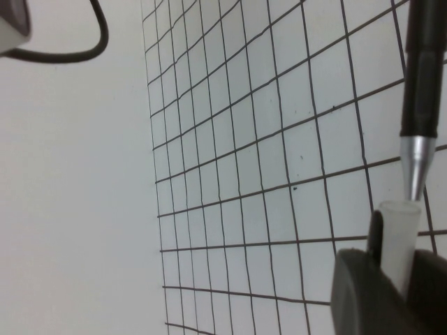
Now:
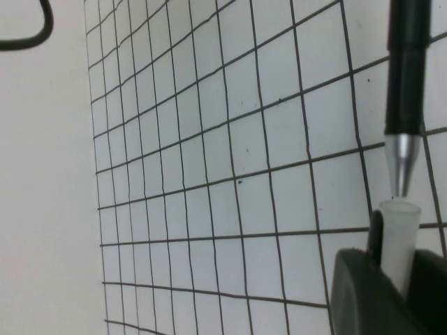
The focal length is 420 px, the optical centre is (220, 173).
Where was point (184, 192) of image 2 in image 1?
[239, 199]
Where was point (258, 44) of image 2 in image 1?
[310, 54]
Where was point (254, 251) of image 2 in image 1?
[310, 256]
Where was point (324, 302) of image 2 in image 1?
hidden
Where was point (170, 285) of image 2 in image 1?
[227, 290]
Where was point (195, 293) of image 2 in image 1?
[252, 297]
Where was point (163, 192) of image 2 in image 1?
[220, 199]
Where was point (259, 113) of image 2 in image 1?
[313, 121]
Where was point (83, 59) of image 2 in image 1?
[143, 76]
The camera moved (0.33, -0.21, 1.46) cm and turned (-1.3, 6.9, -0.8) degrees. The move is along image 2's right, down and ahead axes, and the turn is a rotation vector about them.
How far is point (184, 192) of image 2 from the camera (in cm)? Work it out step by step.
Same point in image 1: (239, 199)
Lens distortion: small
With the camera's turn undone = (239, 199) rotated by (1.3, -6.9, 0.8) degrees = (188, 189)
Parallax in x = 188 - 184 = 4 px, too small to triangulate
Depth by eye ≈ 41.0 cm
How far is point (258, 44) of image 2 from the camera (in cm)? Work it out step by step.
Same point in image 1: (310, 54)
Lens distortion: small
With the camera's turn undone = (310, 54) rotated by (1.3, -6.9, 0.8) degrees = (260, 47)
Parallax in y = 47 - 44 = 3 px, too small to triangulate
Depth by eye ≈ 32.9 cm
